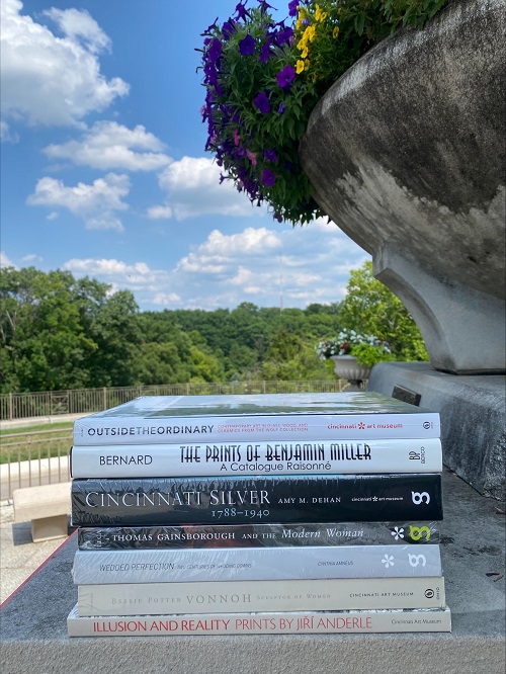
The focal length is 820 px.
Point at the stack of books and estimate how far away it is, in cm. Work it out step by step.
Location: (259, 516)
Edges: (74, 519), (441, 513)
Size in the image = sqrt((441 - 74)**2 + (519 - 513)**2) = 367 px
Physical size ~ 29.5 cm
Depth = focal length * physical size / size in the image = 820 * 29.5 / 367 = 65.9 cm
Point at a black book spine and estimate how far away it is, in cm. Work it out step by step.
Location: (254, 501)
Edges: (72, 504), (439, 495)
Size in the image = sqrt((439 - 72)**2 + (504 - 495)**2) = 367 px
Physical size ~ 29.5 cm
Depth = focal length * physical size / size in the image = 820 * 29.5 / 367 = 65.9 cm
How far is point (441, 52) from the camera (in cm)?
86.7
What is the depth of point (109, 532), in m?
0.665
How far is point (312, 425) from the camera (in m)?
0.666
